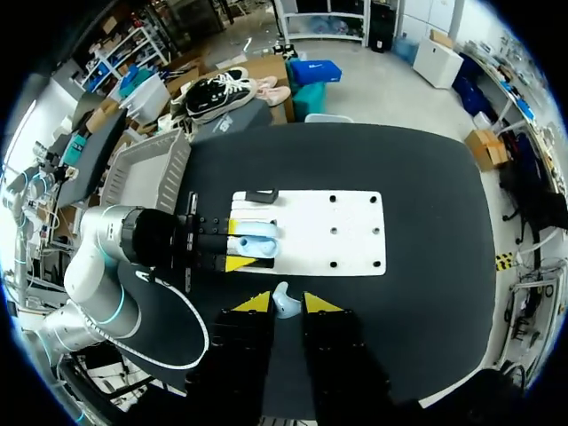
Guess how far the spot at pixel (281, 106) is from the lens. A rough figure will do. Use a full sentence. The spot at pixel (281, 106) appears at a camera distance of 88 cm.
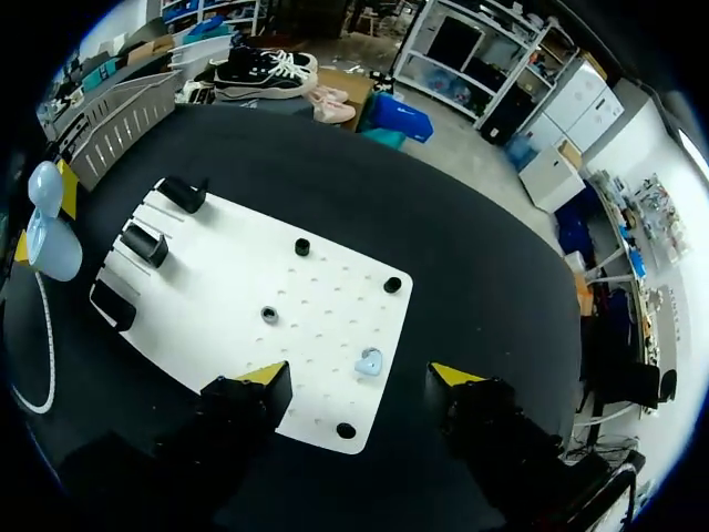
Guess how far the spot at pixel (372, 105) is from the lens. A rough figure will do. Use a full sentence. The spot at pixel (372, 105) appears at a camera distance of 101 cm.
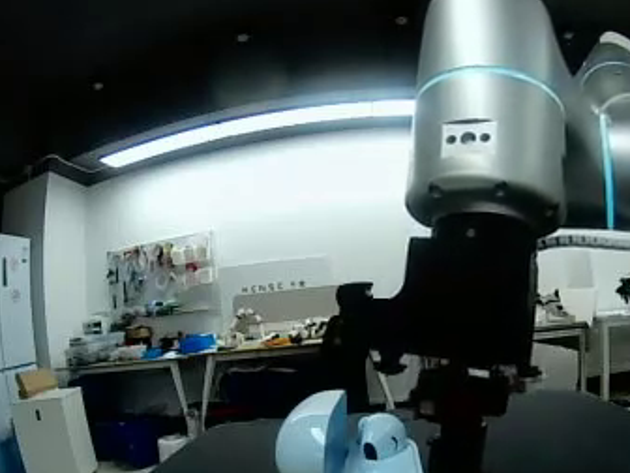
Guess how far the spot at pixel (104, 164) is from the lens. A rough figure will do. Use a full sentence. The spot at pixel (104, 164) appears at a camera distance of 359 cm.
